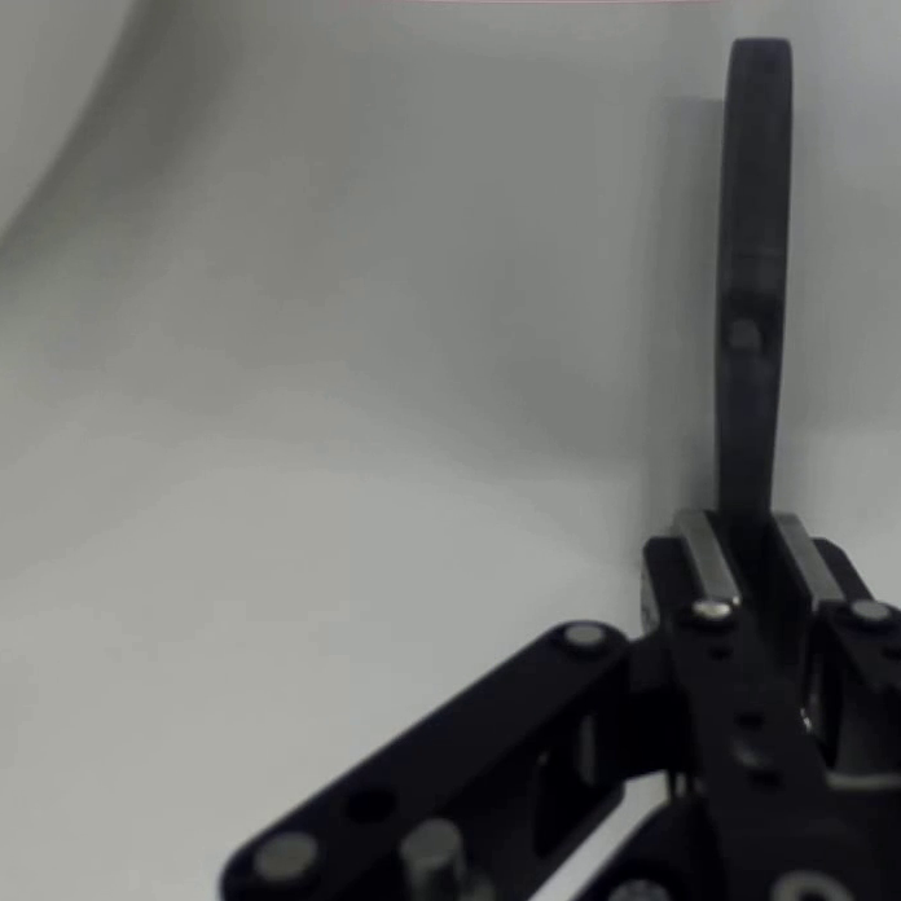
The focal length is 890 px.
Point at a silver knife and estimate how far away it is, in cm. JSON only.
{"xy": [757, 194], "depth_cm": 14.9}
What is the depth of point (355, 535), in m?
0.159
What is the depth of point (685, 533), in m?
0.153
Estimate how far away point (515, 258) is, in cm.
15.5
